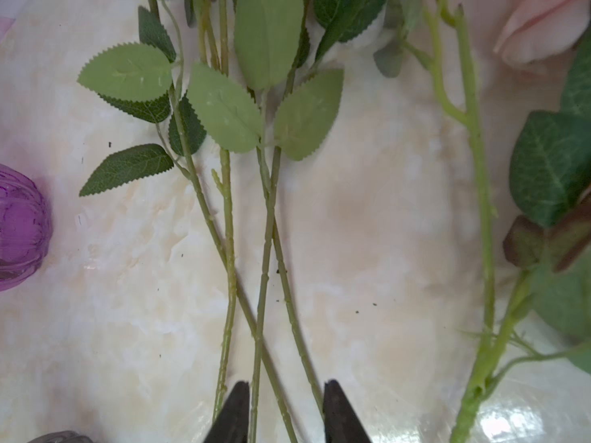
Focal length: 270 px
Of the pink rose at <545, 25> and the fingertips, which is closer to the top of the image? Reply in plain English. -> The pink rose at <545, 25> is closer to the top edge than the fingertips.
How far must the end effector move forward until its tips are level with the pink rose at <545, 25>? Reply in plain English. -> Around 2.3 inches to go.
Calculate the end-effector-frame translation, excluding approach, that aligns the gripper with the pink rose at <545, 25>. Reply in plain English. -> 3.8 inches right and 4.3 inches up.
